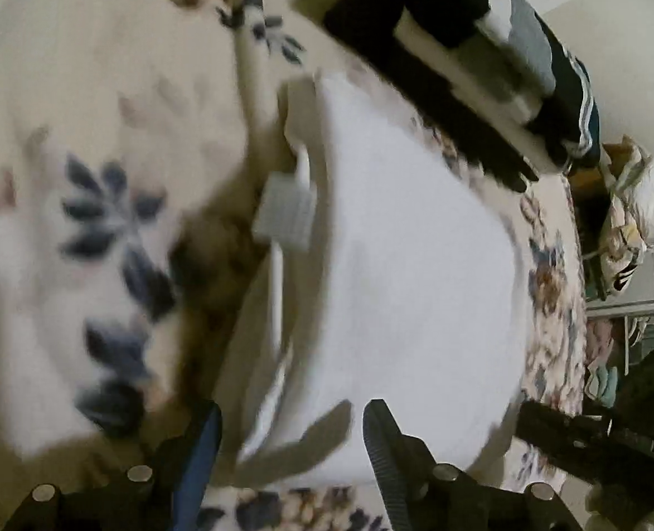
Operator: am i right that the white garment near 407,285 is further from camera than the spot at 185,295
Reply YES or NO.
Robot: YES
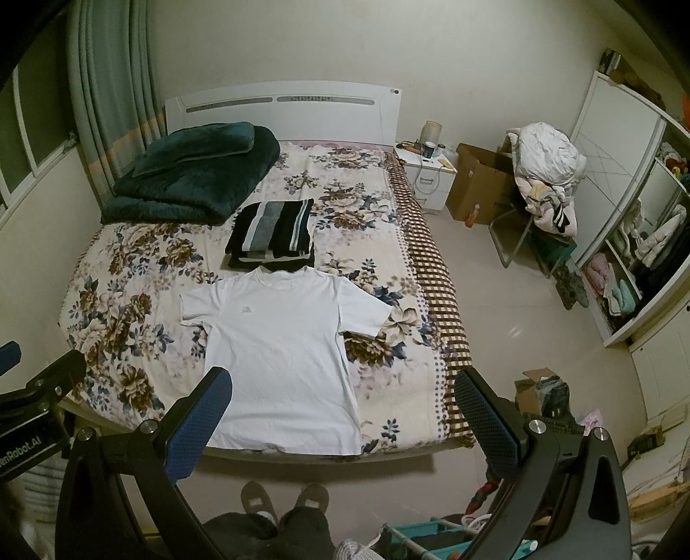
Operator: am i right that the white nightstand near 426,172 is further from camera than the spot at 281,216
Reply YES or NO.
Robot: YES
